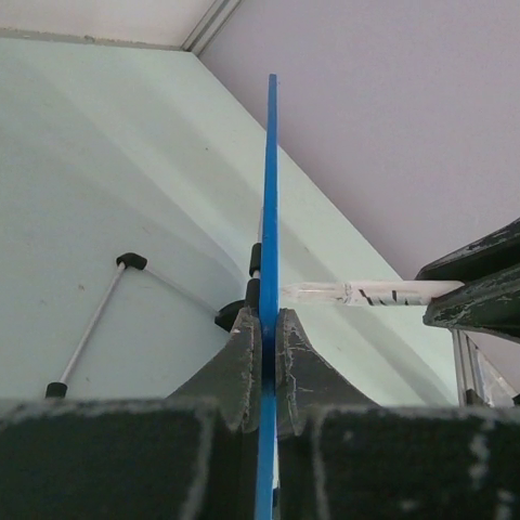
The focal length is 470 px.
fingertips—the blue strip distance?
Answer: 1.3 cm
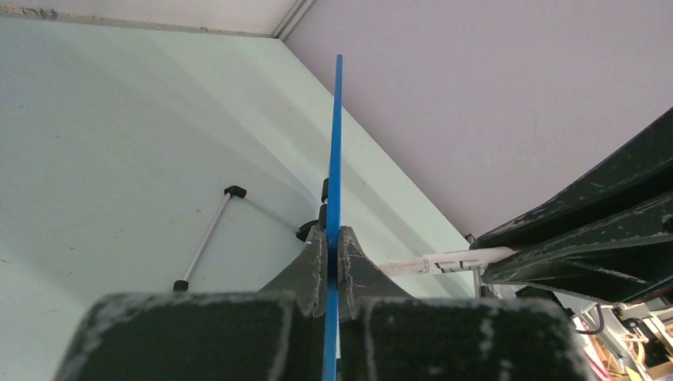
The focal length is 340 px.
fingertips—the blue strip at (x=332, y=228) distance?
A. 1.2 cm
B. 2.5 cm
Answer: A
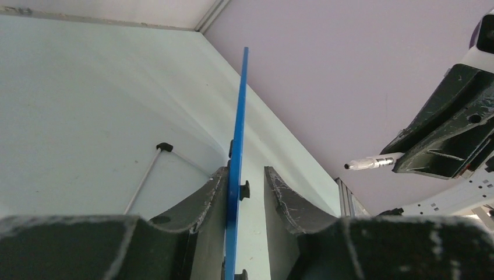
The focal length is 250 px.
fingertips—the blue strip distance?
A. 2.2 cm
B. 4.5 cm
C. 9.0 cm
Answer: A
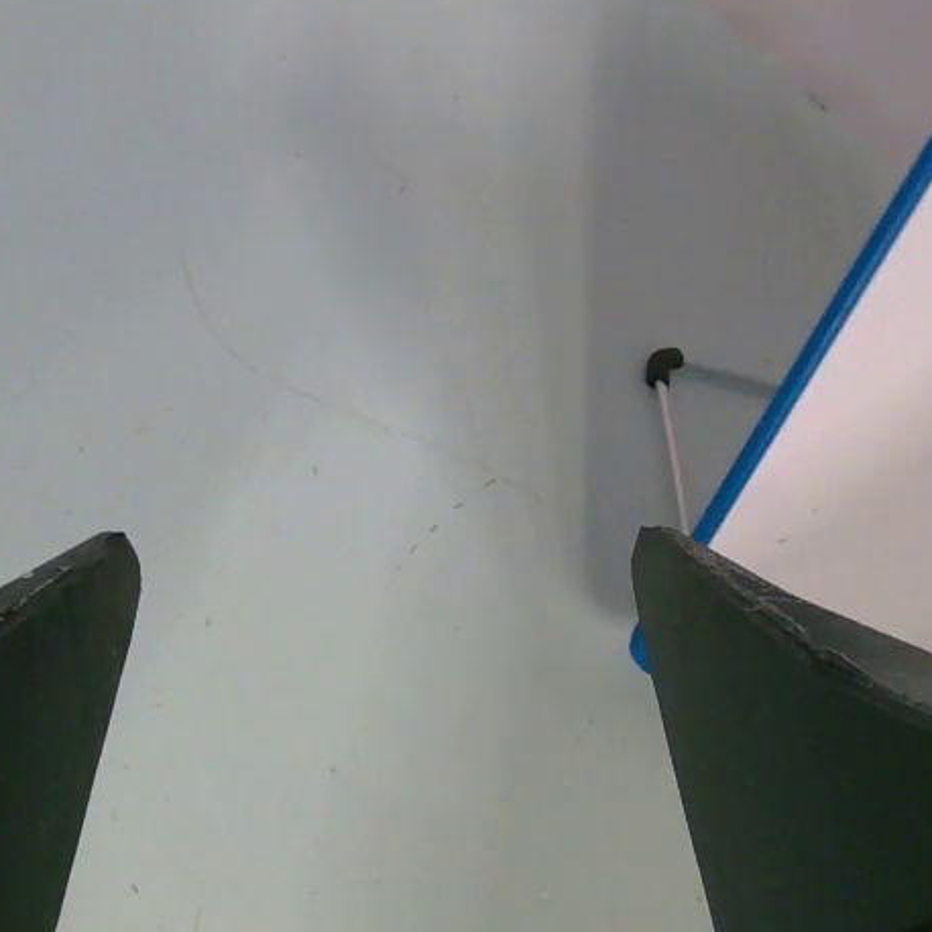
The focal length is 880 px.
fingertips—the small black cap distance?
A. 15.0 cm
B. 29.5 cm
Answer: B
